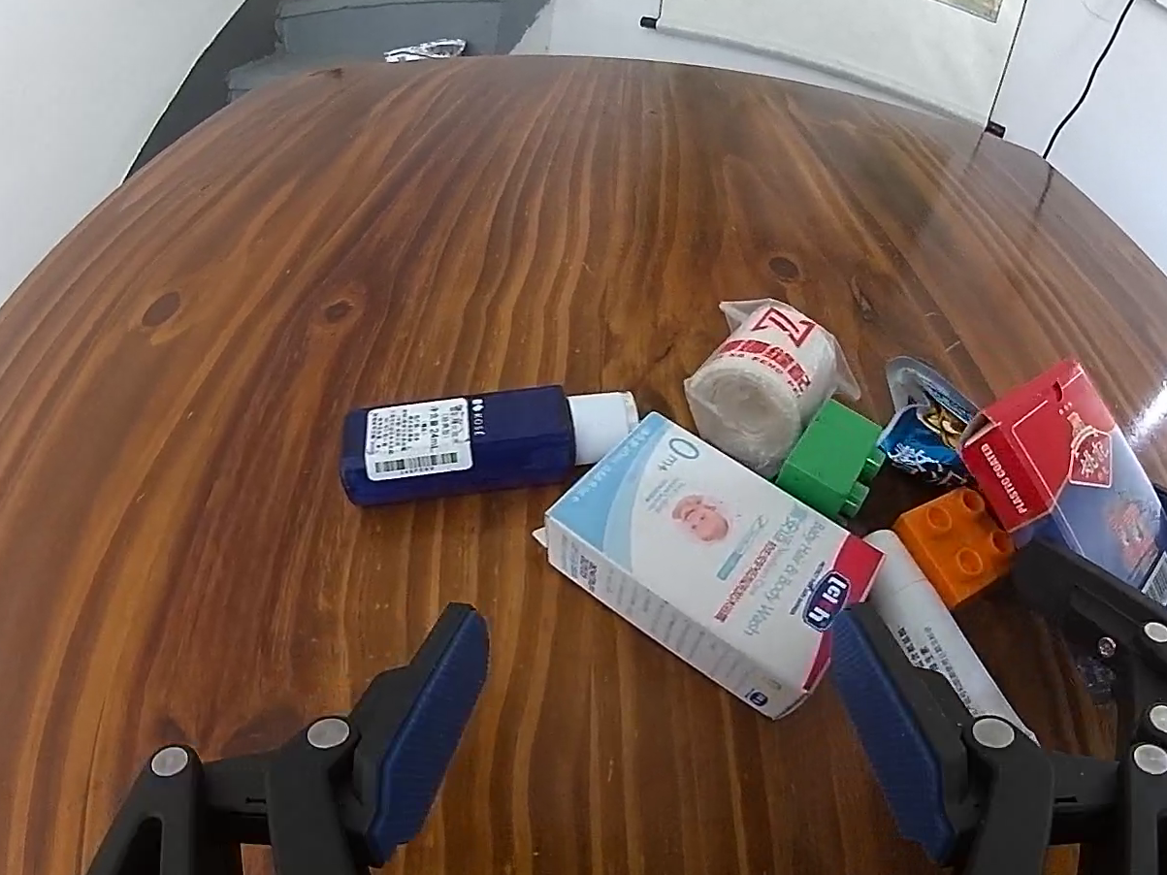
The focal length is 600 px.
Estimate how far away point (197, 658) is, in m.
0.123
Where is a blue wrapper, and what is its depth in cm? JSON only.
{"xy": [923, 440], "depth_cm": 17.6}
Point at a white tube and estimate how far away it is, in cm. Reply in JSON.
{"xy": [942, 644], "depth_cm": 13.4}
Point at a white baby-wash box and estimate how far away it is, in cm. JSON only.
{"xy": [714, 557], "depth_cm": 13.6}
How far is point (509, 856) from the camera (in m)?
0.109
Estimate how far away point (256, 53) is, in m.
1.142
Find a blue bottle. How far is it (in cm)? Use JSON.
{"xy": [457, 445], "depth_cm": 15.4}
